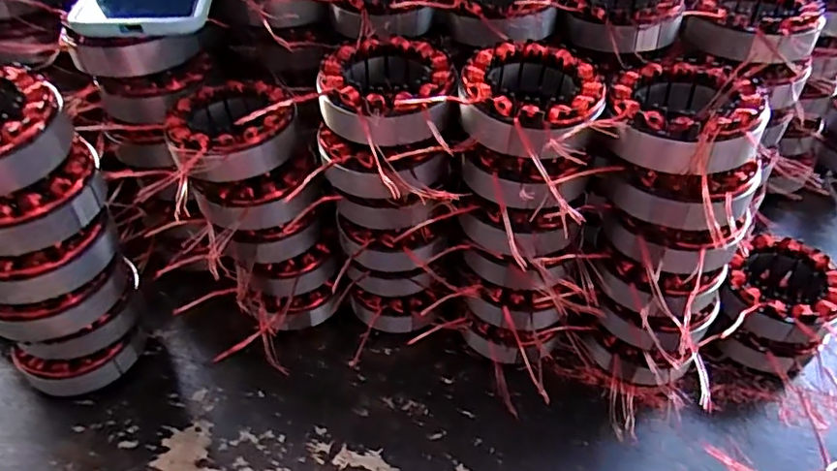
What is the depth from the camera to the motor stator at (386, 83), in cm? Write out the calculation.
Edge pixels: (316, 85), (454, 85)
Actual span across the line of sight ≈ 8.9 cm
Apparent span = 454 - 316 = 138 px
Focal length ≈ 550 px
Distance = focal length * actual span / apparent span = 550 * 8.9 / 138 = 35.5 cm
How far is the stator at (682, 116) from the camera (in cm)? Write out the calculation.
Edge pixels: (610, 109), (770, 109)
Actual span across the line of sight ≈ 9.4 cm
Apparent span = 770 - 610 = 160 px
Distance = focal length * actual span / apparent span = 550 * 9.4 / 160 = 32.3 cm
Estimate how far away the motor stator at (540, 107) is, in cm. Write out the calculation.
Edge pixels: (458, 95), (605, 95)
Actual span across the line of sight ≈ 9.0 cm
Apparent span = 605 - 458 = 147 px
Distance = focal length * actual span / apparent span = 550 * 9.0 / 147 = 33.7 cm
